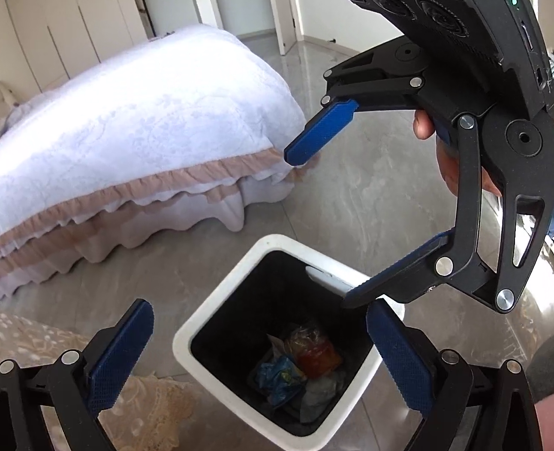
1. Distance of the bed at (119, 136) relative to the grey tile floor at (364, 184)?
701mm
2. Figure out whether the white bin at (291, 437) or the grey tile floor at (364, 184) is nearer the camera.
the white bin
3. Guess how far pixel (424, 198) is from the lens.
737mm
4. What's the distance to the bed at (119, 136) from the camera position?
469mm
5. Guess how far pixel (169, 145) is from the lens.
505mm
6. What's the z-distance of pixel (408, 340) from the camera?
76mm
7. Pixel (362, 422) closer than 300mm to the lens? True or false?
false
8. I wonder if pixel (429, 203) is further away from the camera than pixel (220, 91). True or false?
true
